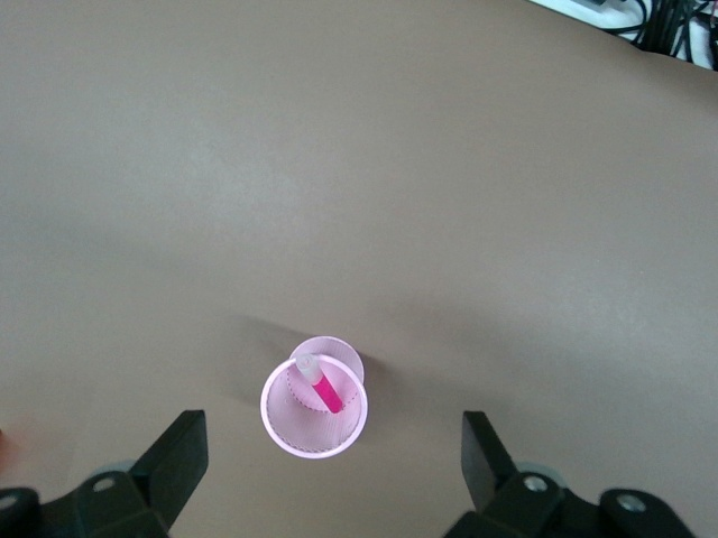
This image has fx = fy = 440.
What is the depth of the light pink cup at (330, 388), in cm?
42.9
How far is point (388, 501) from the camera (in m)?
0.47
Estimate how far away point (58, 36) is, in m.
0.44
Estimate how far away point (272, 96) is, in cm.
44.5
